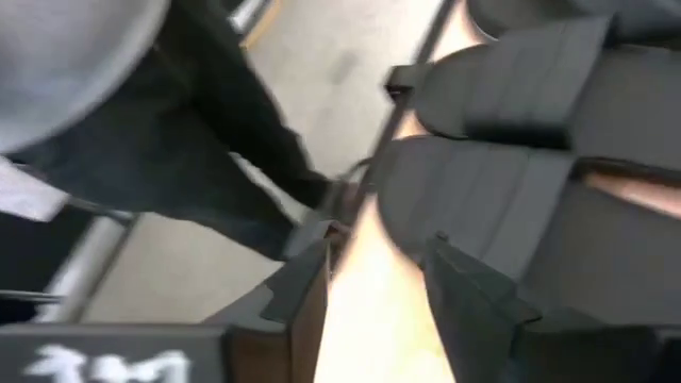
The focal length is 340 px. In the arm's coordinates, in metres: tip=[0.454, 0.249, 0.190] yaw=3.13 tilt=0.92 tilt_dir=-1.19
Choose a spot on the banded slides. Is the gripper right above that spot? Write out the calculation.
Banded slides: at (511, 202)
Where the gripper would land: (465, 316)
Offset right in the image ≈ 0.046 m
Offset up in the image ≈ 0.065 m
Image right, in the arm's axes = (cos(yaw), sin(yaw)) = (cos(3.13), sin(3.13)) = (-1.000, 0.012)
Image up, in the arm's axes = (-sin(yaw), cos(yaw)) = (-0.012, -1.000)
Move = offset right · image right + offset up · image up = 0.046 · (-1.000, 0.012) + 0.065 · (-0.012, -1.000) = (-0.047, -0.064) m
Target = tip + move = (0.454, 0.249) + (-0.047, -0.064) = (0.407, 0.185) m
Length of the move = √((-0.047)² + (-0.064)²) = 0.079 m
Lined up (within 0.02 m)? 0.079 ≥ 0.02, so no
